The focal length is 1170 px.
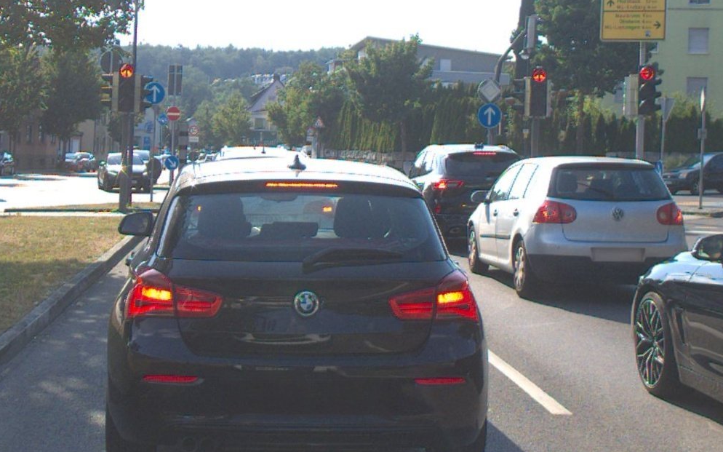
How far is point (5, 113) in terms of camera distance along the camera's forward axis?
73562 mm

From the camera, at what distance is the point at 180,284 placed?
4.90m

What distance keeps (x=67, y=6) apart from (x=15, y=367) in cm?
864

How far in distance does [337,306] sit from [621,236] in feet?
26.0

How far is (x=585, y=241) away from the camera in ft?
40.0

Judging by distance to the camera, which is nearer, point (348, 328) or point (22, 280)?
point (348, 328)

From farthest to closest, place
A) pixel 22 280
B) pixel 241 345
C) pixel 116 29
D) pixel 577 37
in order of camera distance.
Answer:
pixel 577 37 > pixel 116 29 > pixel 22 280 > pixel 241 345

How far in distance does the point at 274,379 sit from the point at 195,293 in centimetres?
49

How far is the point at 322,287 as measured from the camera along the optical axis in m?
4.85

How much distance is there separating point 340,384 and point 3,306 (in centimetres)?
579

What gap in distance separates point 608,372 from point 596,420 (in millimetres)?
1646

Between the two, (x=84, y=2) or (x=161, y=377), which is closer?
(x=161, y=377)

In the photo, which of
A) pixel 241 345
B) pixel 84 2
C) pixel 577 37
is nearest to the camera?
pixel 241 345

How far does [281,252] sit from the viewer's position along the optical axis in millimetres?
5026

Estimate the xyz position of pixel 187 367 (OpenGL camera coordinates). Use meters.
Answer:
(-0.72, -0.55, -4.84)

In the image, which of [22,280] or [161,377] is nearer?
[161,377]

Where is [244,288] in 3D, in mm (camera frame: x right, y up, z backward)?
(-479, -242, -4780)

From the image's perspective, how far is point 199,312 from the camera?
4884mm

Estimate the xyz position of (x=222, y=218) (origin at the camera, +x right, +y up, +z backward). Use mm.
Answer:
(-734, 34, -6210)

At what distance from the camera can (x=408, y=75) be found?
200 feet

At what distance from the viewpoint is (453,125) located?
58740 mm

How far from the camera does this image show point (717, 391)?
7401mm

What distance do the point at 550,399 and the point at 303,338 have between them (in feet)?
9.94
